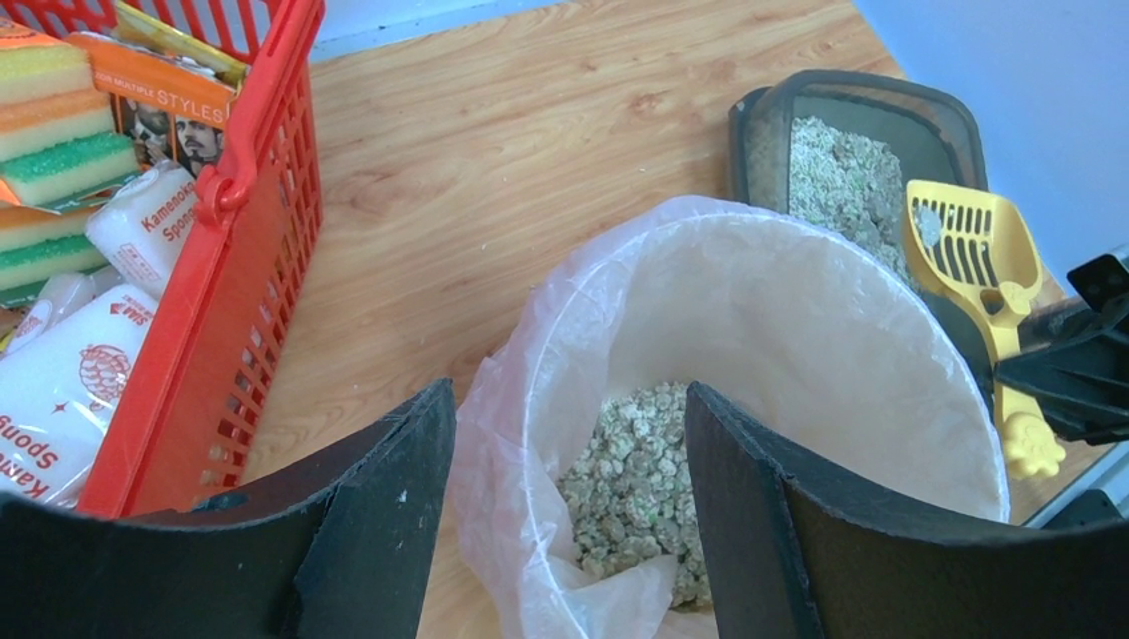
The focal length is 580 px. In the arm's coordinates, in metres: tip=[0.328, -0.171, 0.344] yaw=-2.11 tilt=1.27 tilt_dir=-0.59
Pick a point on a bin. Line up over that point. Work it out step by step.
Bin: pixel (159, 429)
Where the gripper would land: (529, 447)
Error right in the picture ≈ -0.143 m
Error up in the picture ≈ 0.003 m
Picture right, in the arm's axes = (cos(yaw), sin(yaw)) = (cos(-2.11), sin(-2.11)) = (-0.513, -0.858)
Picture up, in the arm's axes = (-sin(yaw), cos(yaw)) = (0.858, -0.513)
Move = error right · picture right + error up · picture up = -0.143 · (-0.513, -0.858) + 0.003 · (0.858, -0.513) = (0.076, 0.121) m
New position = tip + move = (0.328, -0.171) + (0.076, 0.121) = (0.404, -0.050) m
Length of the move = √(0.076² + 0.121²) = 0.143 m
Lined up before moving (within 0.02 m)? 0.143 ≥ 0.02, so no
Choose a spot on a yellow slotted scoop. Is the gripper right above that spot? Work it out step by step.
Yellow slotted scoop: pixel (973, 262)
Where the gripper would land: (529, 447)
Error right in the picture ≈ 0.362 m
Error up in the picture ≈ 0.177 m
Picture right, in the arm's axes = (cos(yaw), sin(yaw)) = (cos(-2.11), sin(-2.11)) = (-0.513, -0.858)
Picture up, in the arm's axes = (-sin(yaw), cos(yaw)) = (0.858, -0.513)
Move = error right · picture right + error up · picture up = 0.362 · (-0.513, -0.858) + 0.177 · (0.858, -0.513) = (-0.034, -0.401) m
New position = tip + move = (0.328, -0.171) + (-0.034, -0.401) = (0.294, -0.572) m
Length of the move = √((-0.034)² + (-0.401)²) = 0.402 m
Lined up (within 0.02 m)? 0.402 ≥ 0.02, so no
